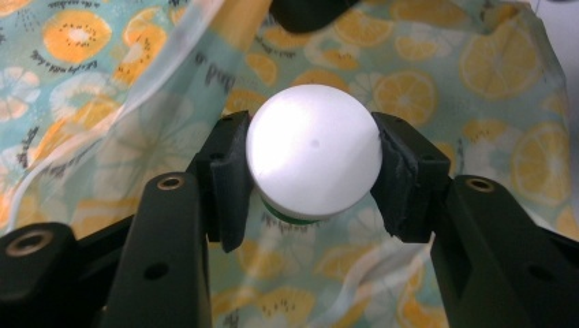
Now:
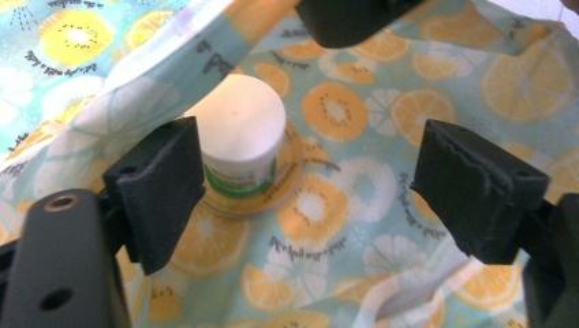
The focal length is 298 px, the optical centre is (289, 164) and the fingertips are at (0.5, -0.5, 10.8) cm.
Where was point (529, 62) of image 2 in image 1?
[501, 40]
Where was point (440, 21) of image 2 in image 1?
[405, 2]
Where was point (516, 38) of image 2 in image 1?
[486, 19]
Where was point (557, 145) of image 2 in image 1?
[527, 119]
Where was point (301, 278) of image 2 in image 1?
[289, 247]
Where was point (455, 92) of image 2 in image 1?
[435, 72]
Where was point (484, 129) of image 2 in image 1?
[462, 107]
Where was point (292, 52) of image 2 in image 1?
[279, 42]
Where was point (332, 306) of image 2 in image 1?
[319, 284]
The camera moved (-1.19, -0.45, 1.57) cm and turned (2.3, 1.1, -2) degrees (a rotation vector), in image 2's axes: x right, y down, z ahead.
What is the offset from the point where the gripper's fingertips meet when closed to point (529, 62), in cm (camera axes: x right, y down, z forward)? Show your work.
Same point in image 1: (501, 40)
Lens distortion: small
Corrected for the turn = (501, 40) rotated by (-2.3, -1.1, 2) degrees = (493, 62)
Disparity in x = 493 − 529 = -36 px
Pixels from centre = 493 − 289 = 204 px
Depth = (focal length × move right − pixels from centre × move ahead) / disparity = (298 × (-1.19) − 204 × 1.57) / (-36) = (-354.62 − 320.28) / (-36) = -674.9 / (-36) = 18.7 cm
Right of the camera ≈ 15.2 cm
Down from the camera ≈ -6.5 cm
From the fingertips = (right, down, depth) − fingertips = (15.2, -6.5, 18.7) − (0.5, -0.5, 10.8) = (14.7, -6.0, 7.9) cm
Between the fingers? no
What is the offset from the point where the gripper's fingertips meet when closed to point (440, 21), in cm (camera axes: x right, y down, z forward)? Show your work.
Same point in image 1: (405, 2)
Lens distortion: small
Corrected for the turn = (405, 2) rotated by (-2.3, -1.1, 2) degrees = (401, 22)
Disparity in x = 401 − 440 = -39 px
Pixels from centre = 401 − 289 = 112 px
Depth = (focal length × move right − pixels from centre × move ahead) / disparity = (298 × (-1.19) − 112 × 1.57) / (-39) = (-354.62 − 175.84) / (-39) = -530.46 / (-39) = 13.6 cm
Right of the camera = (x − centre x) × depth / focal length = (440 − 289) × 13.6 / 298 = 6.9 cm
Down from the camera = (y − centre y) × depth / focal length = (21 − 164) × 13.6 / 298 = -6.5 cm
From the fingertips = (right, down, depth) − fingertips = (6.9, -6.5, 13.6) − (0.5, -0.5, 10.8) = (6.4, -6.0, 2.8) cm
Between the fingers? no
